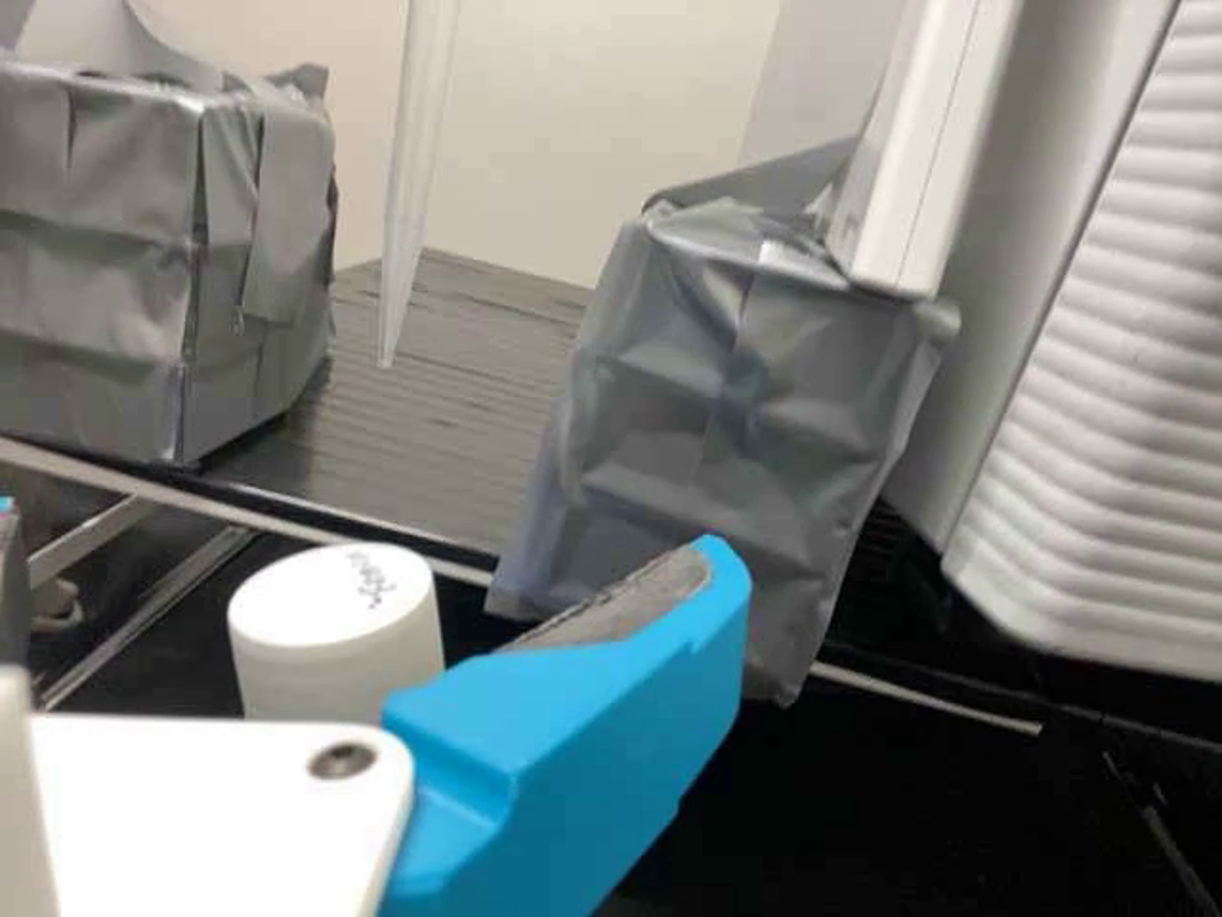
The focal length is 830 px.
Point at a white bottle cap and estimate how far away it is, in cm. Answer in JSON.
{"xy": [333, 625], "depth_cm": 15.8}
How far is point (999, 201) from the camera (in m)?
0.243
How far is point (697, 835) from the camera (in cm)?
38.2
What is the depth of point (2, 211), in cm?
25.0
